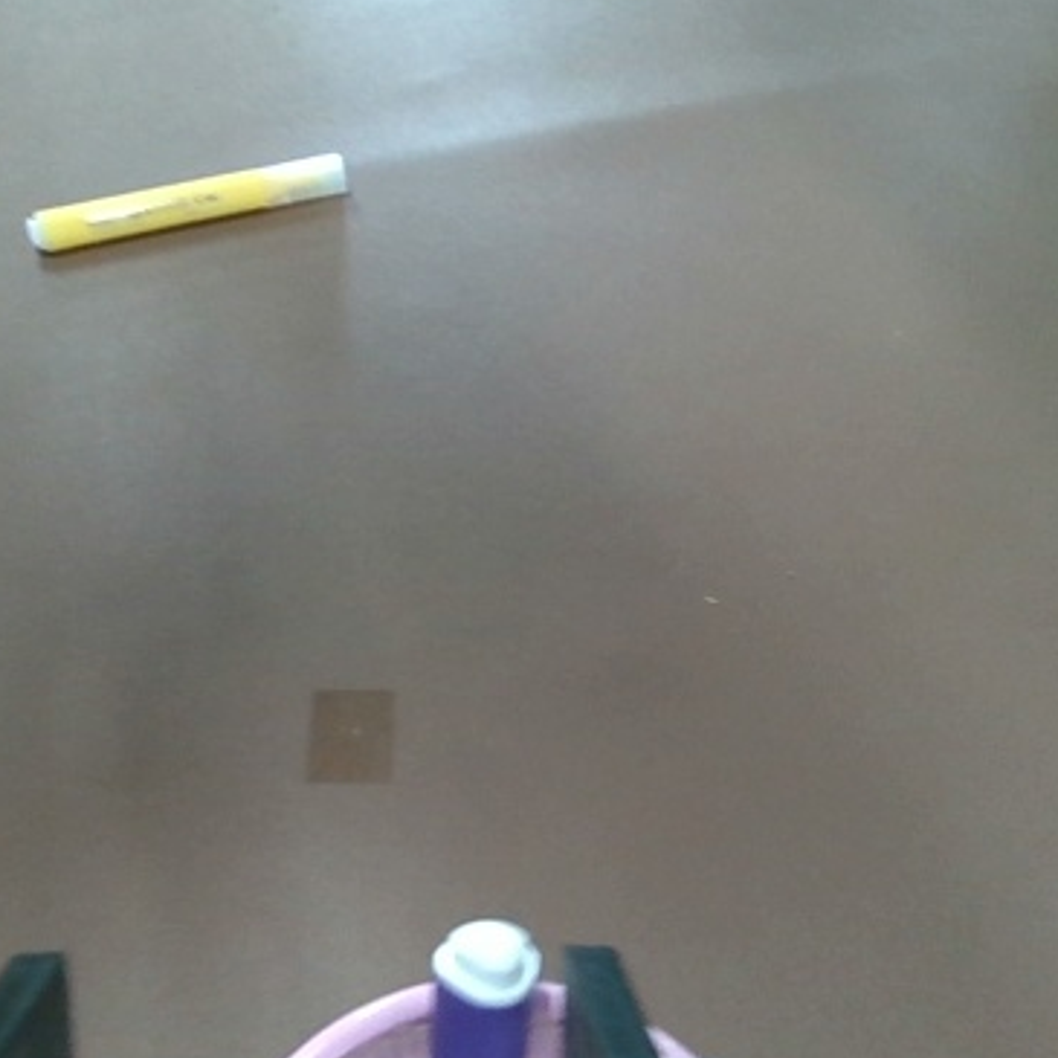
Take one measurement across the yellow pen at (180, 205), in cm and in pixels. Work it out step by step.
Actual size: about 13.6 cm
Endpoints: (27, 236), (345, 173)
Size in pixels = sqrt((345 - 27)^2 + (236 - 173)^2) = 324 px
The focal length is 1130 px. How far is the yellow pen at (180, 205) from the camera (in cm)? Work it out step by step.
Distance from the camera = focal length * actual size / size in pixels = 1130 * 13.6 / 324 = 47.4 cm
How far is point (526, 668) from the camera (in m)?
0.330
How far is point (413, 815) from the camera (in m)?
0.303
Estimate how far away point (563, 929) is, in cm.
28.1
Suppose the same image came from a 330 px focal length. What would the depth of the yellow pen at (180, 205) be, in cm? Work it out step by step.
Distance from the camera = focal length * actual size / size in pixels = 330 * 13.6 / 324 = 13.9 cm
